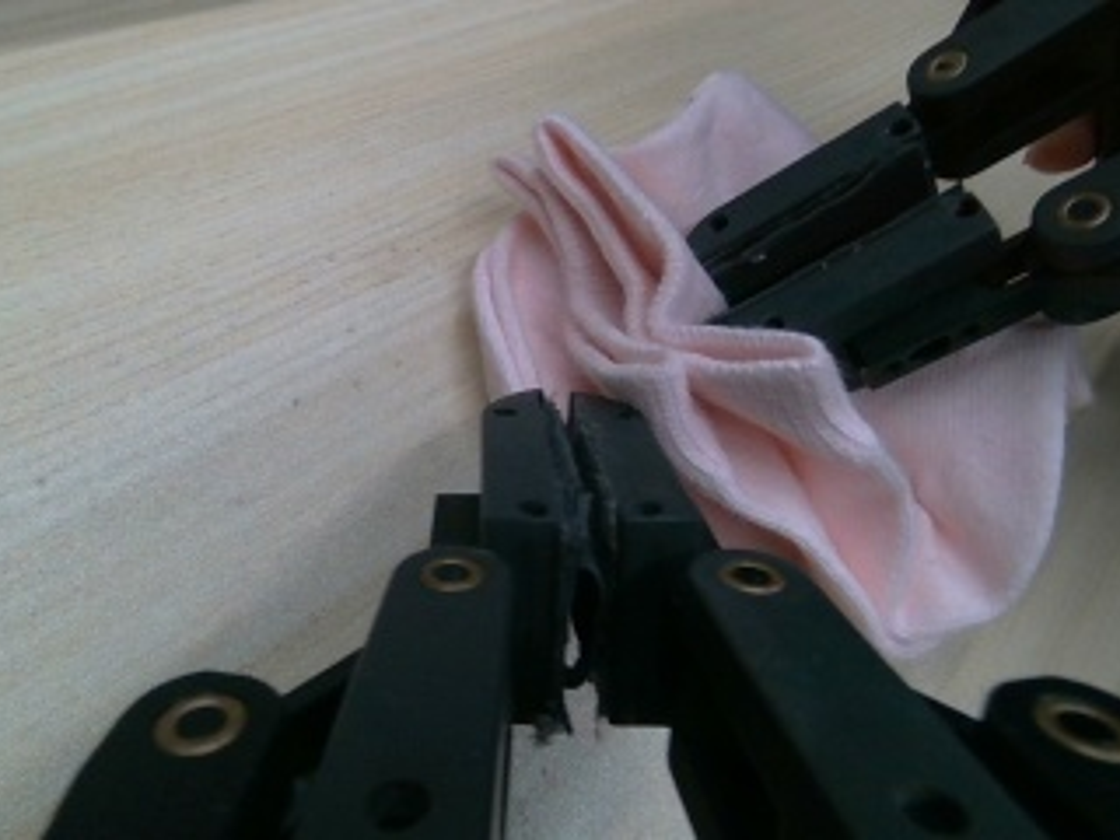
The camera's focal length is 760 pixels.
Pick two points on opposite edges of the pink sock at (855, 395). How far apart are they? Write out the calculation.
Actual size: about 10.6 cm
Endpoints: (497, 160), (1051, 523)
Size in the image = sqrt((1051 - 497)^2 + (523 - 160)^2) = 662 px
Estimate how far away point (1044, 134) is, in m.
0.112
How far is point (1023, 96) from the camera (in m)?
0.107
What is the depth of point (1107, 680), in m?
0.134
